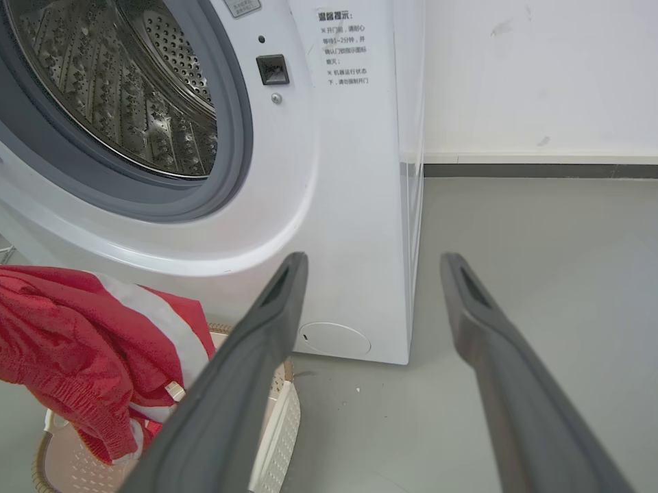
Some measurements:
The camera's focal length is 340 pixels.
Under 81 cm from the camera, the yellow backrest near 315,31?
I'd need a view that shows the yellow backrest, and this one doesn't.
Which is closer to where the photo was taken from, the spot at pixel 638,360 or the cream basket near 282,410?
The cream basket near 282,410 is nearer.
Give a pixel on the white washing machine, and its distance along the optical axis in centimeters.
344,205, 32 cm
